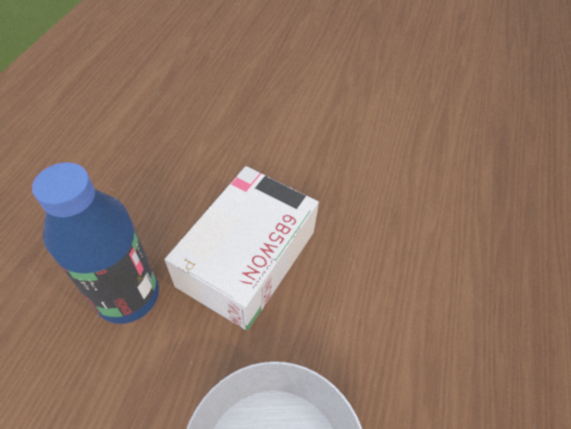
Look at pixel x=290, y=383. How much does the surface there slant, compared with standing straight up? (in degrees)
14°
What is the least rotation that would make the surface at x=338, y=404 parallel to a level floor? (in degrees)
84°
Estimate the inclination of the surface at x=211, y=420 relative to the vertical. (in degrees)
15°
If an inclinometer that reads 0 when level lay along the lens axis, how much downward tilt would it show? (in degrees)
55°
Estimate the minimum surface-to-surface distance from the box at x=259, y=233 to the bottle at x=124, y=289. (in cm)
1.3 cm
